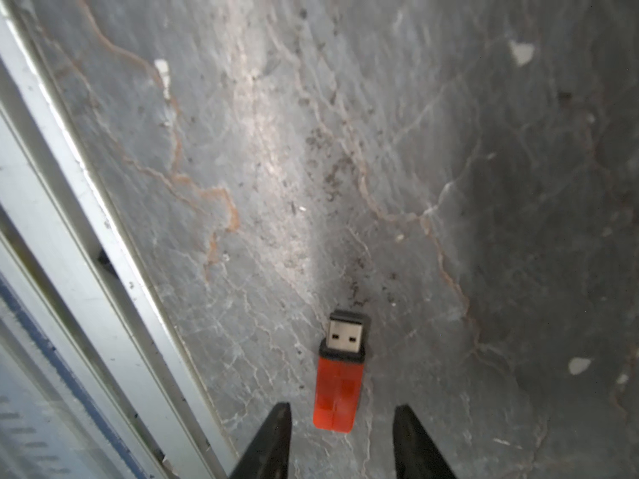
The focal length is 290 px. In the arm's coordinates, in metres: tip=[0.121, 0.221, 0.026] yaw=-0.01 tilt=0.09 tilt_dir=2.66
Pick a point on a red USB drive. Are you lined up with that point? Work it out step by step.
Red USB drive: at (340, 383)
Spot straight below the gripper: (352, 380)
Offset right in the image ≈ -0.005 m
Offset up in the image ≈ -0.002 m
Image right, in the arm's axes = (cos(yaw), sin(yaw)) = (cos(-0.01), sin(-0.01)) = (1.000, -0.010)
Image up, in the arm's axes = (-sin(yaw), cos(yaw)) = (0.010, 1.000)
Move = offset right · image right + offset up · image up = -0.005 · (1.000, -0.010) + (-0.002) · (0.010, 1.000) = (-0.005, -0.002) m
Target = tip + move = (0.121, 0.221) + (-0.005, -0.002) = (0.116, 0.219) m
Length of the move = √((-0.005)² + (-0.002)²) = 0.005 m
Lined up (within 0.02 m)? 0.005 < 0.02, so yes
